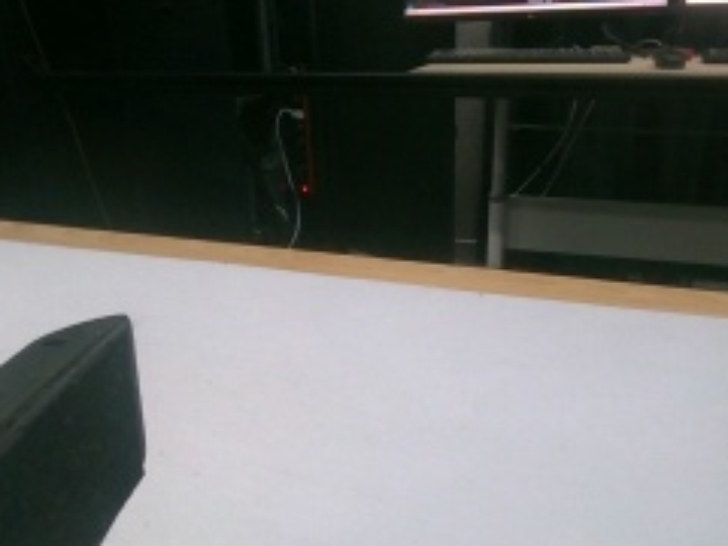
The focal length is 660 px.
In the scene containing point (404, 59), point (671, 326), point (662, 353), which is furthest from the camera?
point (404, 59)

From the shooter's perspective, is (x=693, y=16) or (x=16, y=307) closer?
(x=16, y=307)

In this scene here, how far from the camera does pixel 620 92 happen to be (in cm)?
102.9

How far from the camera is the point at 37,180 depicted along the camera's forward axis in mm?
1378

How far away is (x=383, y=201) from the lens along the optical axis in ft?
7.14

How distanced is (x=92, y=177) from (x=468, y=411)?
1387mm

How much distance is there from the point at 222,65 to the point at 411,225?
2.654 feet

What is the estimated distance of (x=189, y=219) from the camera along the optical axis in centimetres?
168.8

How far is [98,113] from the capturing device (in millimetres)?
1505

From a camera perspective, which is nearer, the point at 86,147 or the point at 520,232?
the point at 86,147

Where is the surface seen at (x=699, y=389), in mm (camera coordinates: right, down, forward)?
(172, 60, 334)

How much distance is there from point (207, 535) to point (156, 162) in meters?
1.48

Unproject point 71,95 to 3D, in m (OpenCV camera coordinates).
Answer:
(-0.629, -0.382, 1.434)

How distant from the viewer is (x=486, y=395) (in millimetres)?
329

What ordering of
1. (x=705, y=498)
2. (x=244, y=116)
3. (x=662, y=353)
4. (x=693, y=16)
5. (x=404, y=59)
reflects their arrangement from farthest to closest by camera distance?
(x=404, y=59), (x=244, y=116), (x=693, y=16), (x=662, y=353), (x=705, y=498)

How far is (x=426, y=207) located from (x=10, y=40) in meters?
1.23

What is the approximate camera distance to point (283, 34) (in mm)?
2044

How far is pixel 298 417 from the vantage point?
0.31 meters

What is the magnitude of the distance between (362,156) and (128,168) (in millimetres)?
813

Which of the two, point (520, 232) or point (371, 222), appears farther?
point (371, 222)

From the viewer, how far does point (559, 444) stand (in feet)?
0.95

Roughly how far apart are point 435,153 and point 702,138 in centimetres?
83.2

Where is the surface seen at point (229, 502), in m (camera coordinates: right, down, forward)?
(-0.053, 0.090, 0.257)
